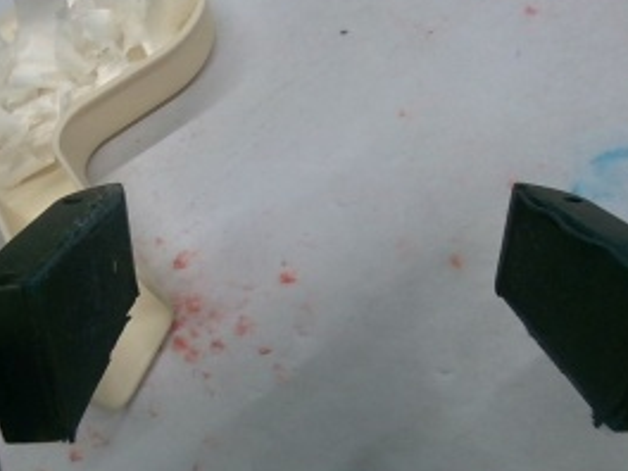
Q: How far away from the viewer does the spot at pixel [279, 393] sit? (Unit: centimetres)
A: Estimated at 13.0cm.
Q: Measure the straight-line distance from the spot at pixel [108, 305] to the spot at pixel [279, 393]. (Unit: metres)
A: ~0.054m
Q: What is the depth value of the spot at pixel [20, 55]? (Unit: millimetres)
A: It's roughly 173mm from the lens.
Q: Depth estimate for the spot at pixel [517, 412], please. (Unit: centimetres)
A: Roughly 12.1cm.
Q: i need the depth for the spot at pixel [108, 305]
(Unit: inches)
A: Roughly 3.7in.
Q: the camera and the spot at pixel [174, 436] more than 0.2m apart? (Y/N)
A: N
